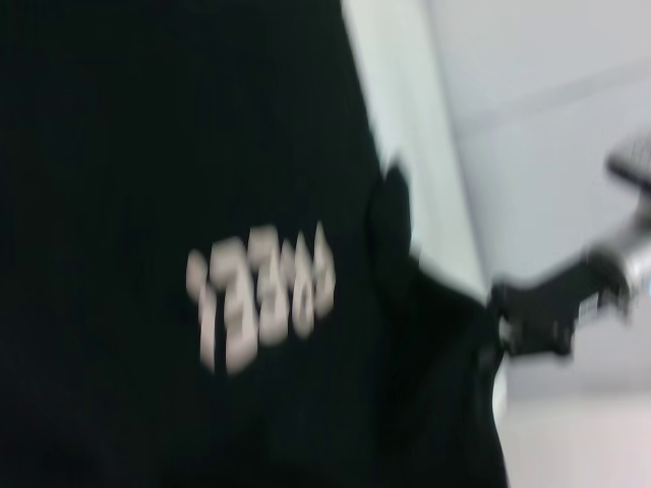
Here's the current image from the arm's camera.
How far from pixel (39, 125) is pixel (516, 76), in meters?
About 0.728 meters apart.
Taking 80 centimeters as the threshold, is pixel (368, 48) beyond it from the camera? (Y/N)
N
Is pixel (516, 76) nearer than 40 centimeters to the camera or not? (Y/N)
N
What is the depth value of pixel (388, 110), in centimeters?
Roughly 63.6 centimeters from the viewpoint.
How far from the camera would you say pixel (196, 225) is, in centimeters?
The depth is 31.6 centimeters.
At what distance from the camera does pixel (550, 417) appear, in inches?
Its depth is about 39.0 inches.
